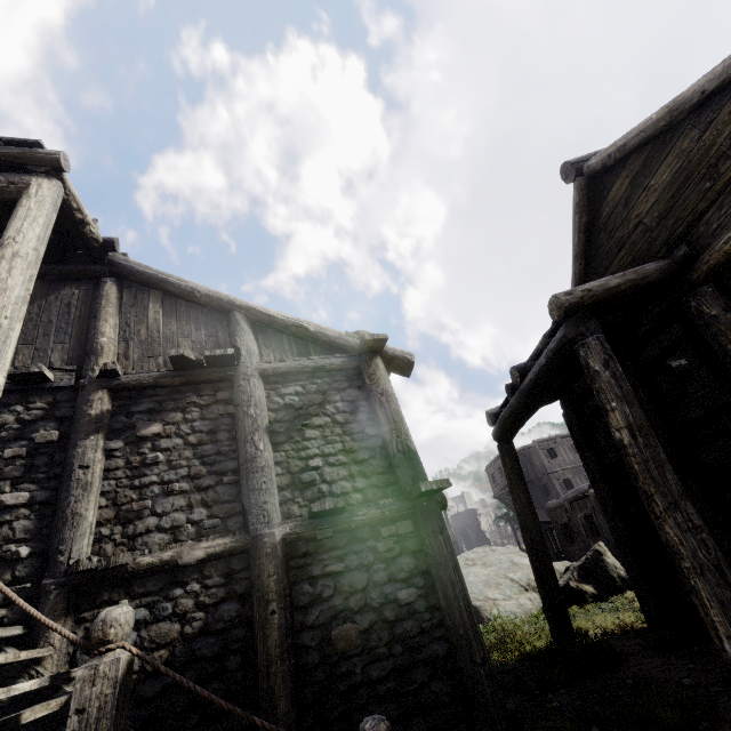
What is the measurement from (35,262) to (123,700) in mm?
5001

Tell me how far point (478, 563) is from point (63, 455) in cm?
1365

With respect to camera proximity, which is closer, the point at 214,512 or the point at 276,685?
the point at 276,685

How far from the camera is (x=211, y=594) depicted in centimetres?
472

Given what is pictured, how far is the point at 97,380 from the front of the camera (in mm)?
5977

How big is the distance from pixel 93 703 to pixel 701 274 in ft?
27.8

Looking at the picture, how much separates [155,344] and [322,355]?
9.98ft

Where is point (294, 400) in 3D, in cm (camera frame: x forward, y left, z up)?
(658, 129, -63)

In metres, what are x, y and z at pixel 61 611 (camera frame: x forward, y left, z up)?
(4.30, 3.58, -2.90)

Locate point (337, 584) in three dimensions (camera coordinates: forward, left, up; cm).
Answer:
(503, 39, -301)

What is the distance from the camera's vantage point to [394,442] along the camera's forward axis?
6277 millimetres

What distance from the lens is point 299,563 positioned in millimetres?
5094

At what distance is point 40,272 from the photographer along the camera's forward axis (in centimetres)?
694

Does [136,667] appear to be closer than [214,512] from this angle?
Yes

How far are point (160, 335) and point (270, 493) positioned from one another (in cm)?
371

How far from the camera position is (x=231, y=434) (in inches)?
237

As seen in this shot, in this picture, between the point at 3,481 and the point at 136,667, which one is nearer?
the point at 136,667

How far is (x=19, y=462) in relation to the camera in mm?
5211

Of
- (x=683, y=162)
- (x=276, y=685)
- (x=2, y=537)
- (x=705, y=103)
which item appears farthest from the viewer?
(x=683, y=162)

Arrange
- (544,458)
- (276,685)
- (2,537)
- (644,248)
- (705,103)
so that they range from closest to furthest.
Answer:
(276,685) → (2,537) → (705,103) → (644,248) → (544,458)

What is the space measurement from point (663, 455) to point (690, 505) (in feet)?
1.89

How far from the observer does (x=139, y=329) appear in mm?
6832

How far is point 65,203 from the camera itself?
6.00 metres
